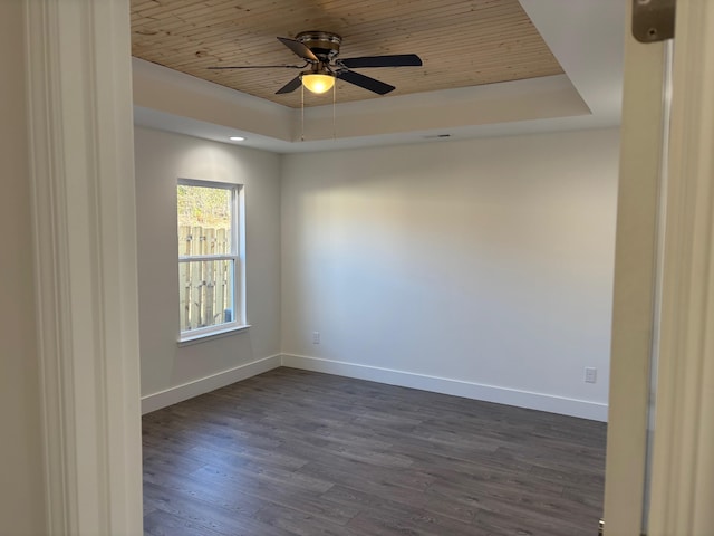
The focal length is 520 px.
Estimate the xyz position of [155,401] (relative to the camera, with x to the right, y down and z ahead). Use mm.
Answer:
(-1732, 1146, 4496)

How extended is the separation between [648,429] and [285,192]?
543 cm

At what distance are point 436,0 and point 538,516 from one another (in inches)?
110

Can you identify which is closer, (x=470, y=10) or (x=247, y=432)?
(x=470, y=10)

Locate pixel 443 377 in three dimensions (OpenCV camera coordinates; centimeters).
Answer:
(83, 106, 503)

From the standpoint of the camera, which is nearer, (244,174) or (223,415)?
(223,415)

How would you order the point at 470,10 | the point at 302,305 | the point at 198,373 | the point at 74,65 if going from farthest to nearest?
the point at 302,305
the point at 198,373
the point at 470,10
the point at 74,65

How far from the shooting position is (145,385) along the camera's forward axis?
441 cm

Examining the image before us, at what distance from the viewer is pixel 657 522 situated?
24.0 inches

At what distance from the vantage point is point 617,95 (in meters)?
3.23

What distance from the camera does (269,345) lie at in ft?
19.1

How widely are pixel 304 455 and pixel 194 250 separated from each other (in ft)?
7.47

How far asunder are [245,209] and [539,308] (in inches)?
119

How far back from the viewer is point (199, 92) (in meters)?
4.04

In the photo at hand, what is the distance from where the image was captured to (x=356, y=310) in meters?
5.48

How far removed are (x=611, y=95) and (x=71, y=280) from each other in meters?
3.35

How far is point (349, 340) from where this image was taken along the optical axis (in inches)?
218

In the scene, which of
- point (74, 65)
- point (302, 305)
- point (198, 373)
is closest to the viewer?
point (74, 65)

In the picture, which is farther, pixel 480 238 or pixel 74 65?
pixel 480 238

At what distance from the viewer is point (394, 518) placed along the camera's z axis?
287 cm

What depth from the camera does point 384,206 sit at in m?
5.23

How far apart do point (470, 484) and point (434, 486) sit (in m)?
0.23

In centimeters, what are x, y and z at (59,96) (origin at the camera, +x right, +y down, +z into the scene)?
(-46, -26, 80)
